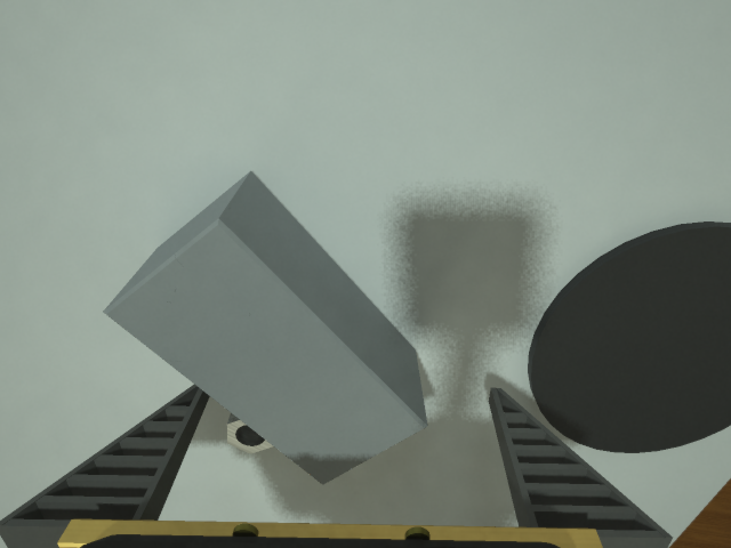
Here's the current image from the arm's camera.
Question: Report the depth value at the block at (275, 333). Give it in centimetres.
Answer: Roughly 11.6 centimetres

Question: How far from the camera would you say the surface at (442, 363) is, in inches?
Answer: Roughly 6.5 inches

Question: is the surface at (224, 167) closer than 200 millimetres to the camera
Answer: Yes

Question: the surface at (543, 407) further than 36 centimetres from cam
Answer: No

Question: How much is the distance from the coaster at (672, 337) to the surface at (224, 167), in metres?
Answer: Roughly 0.150 metres

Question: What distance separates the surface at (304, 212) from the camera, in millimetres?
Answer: Roughly 139 millimetres

